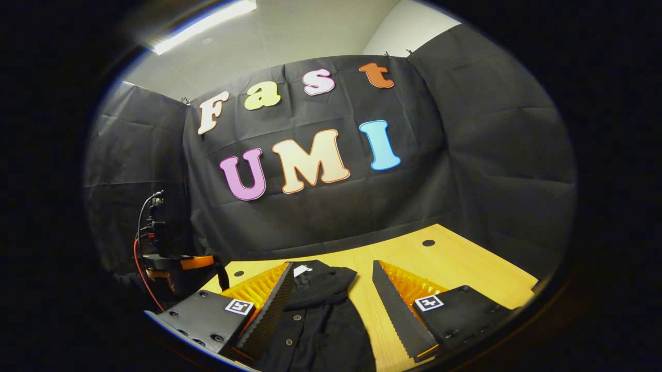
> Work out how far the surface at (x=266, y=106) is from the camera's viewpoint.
81.5 cm
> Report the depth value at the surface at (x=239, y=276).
61.2 cm
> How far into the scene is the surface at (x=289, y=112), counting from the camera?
81.6 cm
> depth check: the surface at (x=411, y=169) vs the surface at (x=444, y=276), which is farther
the surface at (x=411, y=169)
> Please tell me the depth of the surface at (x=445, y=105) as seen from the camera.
65.8 cm
